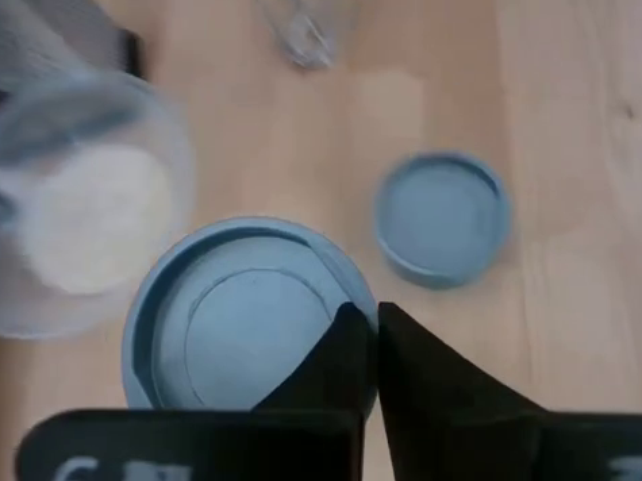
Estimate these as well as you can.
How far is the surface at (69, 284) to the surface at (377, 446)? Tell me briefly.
Around 19.9 centimeters, point to point.
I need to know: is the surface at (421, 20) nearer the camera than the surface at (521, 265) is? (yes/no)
no
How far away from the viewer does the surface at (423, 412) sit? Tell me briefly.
Close to 6.5 centimeters.
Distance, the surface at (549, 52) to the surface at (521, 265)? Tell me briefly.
Around 13.7 centimeters.
